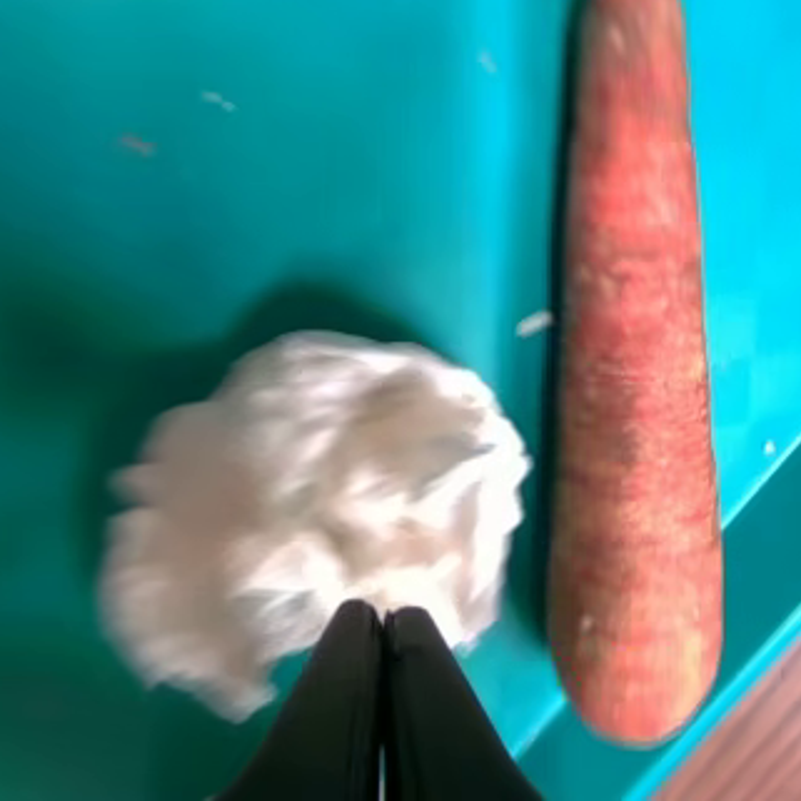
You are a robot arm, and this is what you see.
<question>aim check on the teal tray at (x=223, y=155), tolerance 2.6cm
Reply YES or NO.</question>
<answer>NO</answer>
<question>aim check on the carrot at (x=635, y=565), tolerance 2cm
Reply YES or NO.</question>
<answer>NO</answer>
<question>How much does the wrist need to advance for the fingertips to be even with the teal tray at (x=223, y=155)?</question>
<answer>0.041m</answer>
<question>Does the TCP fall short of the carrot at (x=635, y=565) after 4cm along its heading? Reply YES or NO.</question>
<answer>NO</answer>
